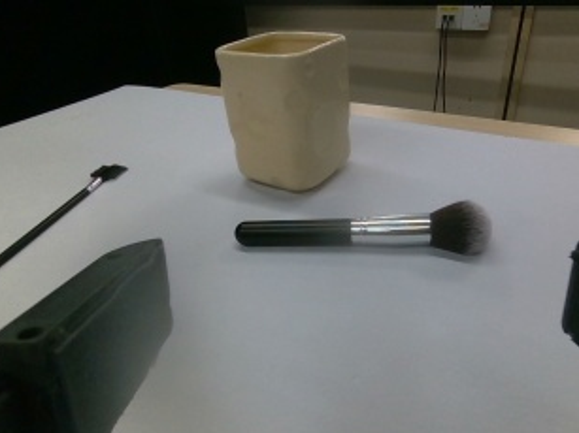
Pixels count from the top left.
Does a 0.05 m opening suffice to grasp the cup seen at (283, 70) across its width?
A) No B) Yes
A)
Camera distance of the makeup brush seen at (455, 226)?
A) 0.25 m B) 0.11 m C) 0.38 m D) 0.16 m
A)
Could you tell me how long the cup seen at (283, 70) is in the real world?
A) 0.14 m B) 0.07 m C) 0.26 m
A)
